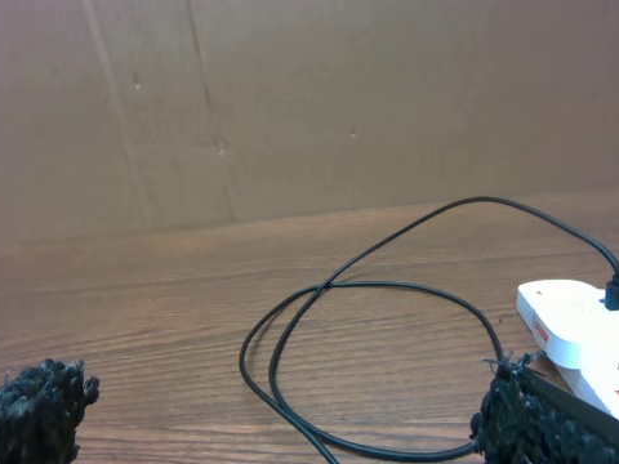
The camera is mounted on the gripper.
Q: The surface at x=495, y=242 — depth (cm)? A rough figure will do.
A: 50 cm
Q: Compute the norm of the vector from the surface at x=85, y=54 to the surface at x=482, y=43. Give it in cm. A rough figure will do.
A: 53 cm
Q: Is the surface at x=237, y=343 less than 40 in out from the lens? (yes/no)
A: yes
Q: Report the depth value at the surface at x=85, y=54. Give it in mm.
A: 563 mm
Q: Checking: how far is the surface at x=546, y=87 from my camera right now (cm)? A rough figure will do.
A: 55 cm
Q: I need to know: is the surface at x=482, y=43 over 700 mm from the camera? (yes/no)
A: no
